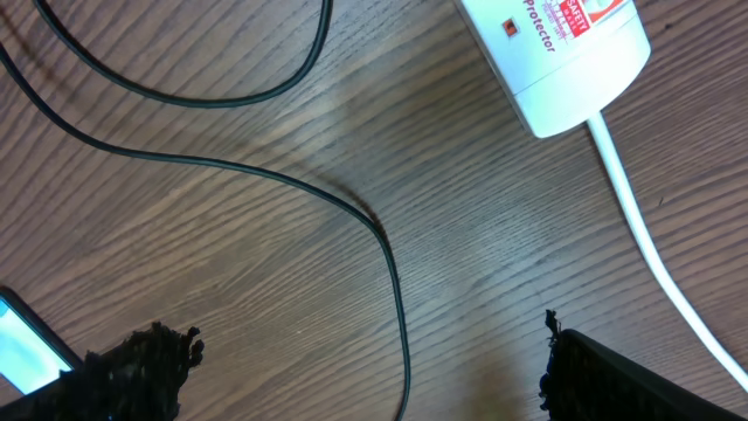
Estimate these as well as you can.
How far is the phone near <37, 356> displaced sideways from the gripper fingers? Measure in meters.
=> left: 0.29 meters
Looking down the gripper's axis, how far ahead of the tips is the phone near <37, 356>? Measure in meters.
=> approximately 0.17 meters
